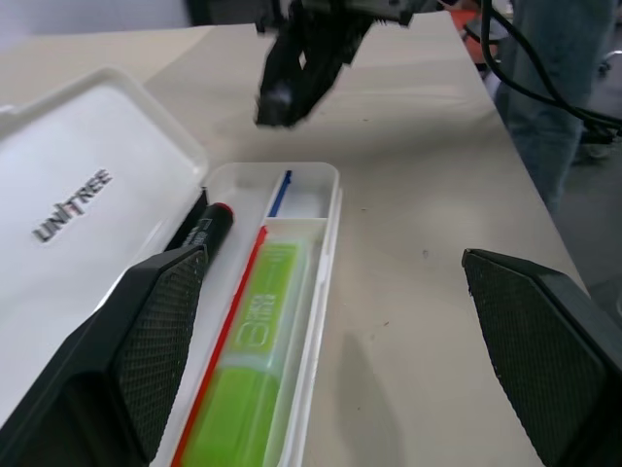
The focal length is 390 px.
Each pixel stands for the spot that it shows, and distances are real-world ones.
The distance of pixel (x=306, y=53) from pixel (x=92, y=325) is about 0.205 metres.
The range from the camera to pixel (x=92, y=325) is 0.063 metres.
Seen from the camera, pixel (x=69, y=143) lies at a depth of 0.186 metres.
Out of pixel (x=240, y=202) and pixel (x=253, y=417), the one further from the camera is pixel (x=240, y=202).
